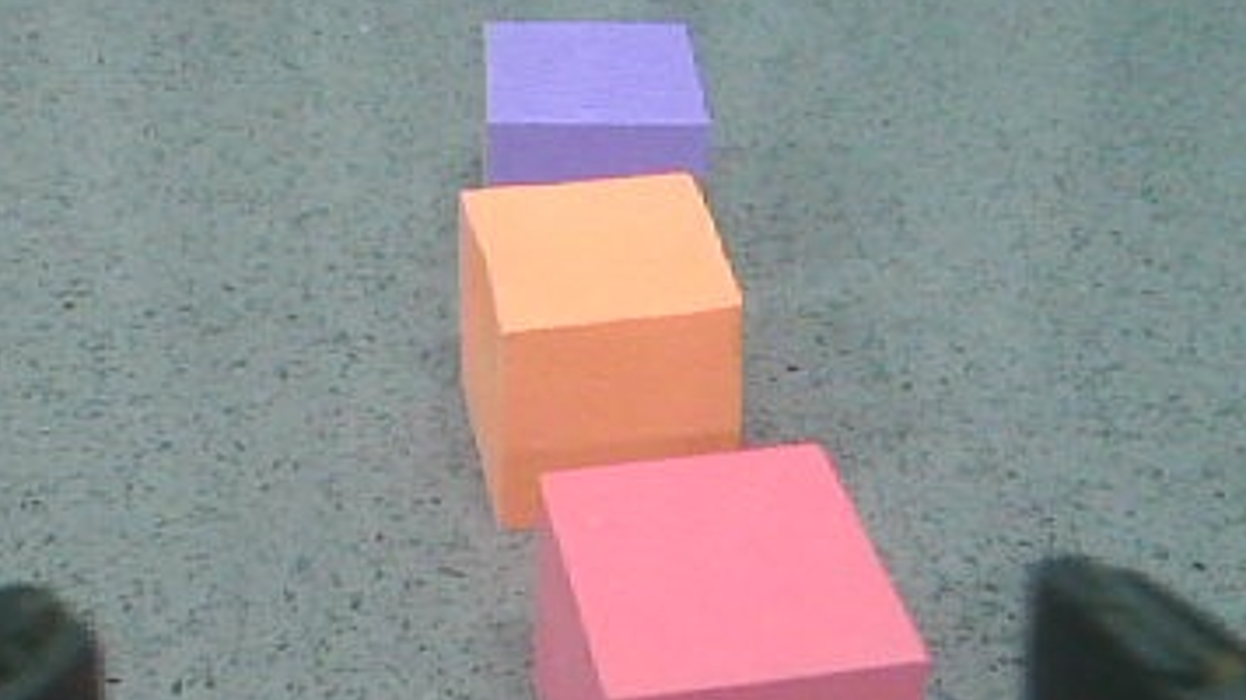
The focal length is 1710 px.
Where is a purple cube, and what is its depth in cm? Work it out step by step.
Pixel: (589, 99)
Edges: (488, 103), (705, 103)
Size in pixels = 705 - 488 = 217 px
Physical size ~ 5.9 cm
Distance = focal length * physical size / size in pixels = 1710 * 5.9 / 217 = 46.5 cm
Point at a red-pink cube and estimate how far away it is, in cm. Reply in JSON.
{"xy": [736, 659], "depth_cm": 30.4}
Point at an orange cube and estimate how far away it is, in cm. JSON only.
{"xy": [596, 281], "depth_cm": 39.6}
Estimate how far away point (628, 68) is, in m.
0.49
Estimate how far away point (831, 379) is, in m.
0.47
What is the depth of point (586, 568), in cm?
32.2
